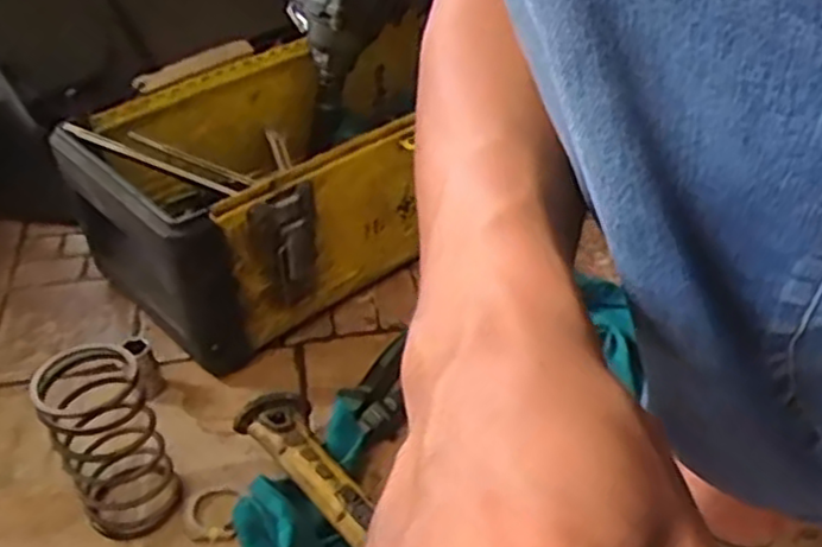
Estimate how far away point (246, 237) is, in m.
0.55
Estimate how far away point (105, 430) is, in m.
0.43
